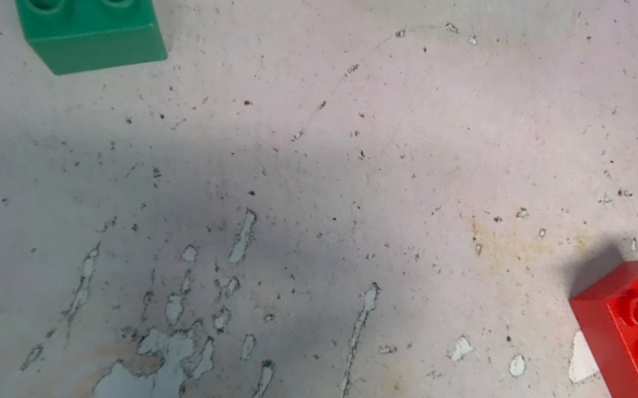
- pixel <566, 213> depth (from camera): 0.165 m
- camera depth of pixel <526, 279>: 0.159 m
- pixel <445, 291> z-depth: 0.154 m
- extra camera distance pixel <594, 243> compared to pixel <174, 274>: 0.022 m
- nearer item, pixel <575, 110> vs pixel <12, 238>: Pixel <12, 238>
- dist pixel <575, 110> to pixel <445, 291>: 0.088 m
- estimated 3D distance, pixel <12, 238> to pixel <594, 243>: 0.193 m
